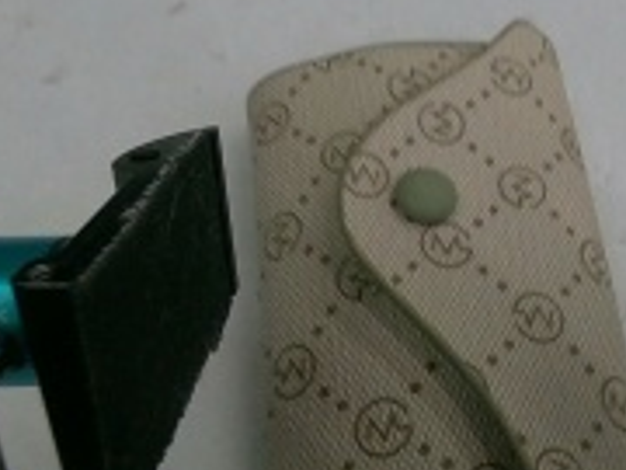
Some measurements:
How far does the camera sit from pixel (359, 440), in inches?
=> About 4.4in from the camera.
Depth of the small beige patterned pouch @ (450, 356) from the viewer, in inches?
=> About 4.4in from the camera.
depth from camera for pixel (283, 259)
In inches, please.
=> About 5.1in.
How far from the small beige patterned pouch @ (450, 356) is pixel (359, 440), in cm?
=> My estimate is 1.8cm.
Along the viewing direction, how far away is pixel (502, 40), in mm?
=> Roughly 141mm from the viewpoint.
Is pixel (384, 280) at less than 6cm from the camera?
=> No.
